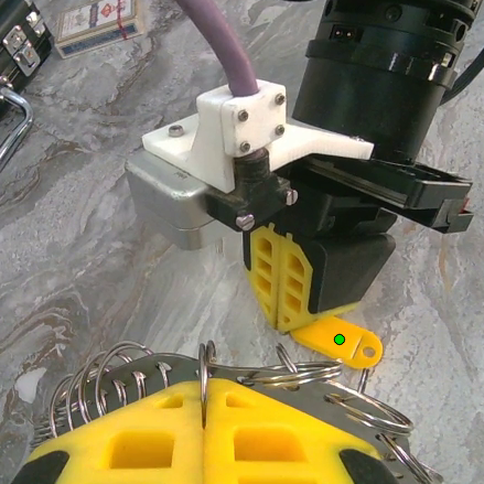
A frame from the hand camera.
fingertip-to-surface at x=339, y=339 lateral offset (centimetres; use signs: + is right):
7.0
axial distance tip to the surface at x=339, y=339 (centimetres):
10.9
